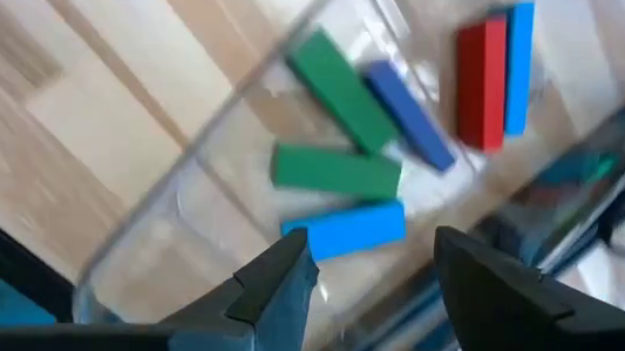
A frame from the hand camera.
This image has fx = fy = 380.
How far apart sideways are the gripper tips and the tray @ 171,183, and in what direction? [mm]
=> 105 millimeters left
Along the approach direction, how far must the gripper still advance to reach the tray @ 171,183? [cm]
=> 10 centimeters
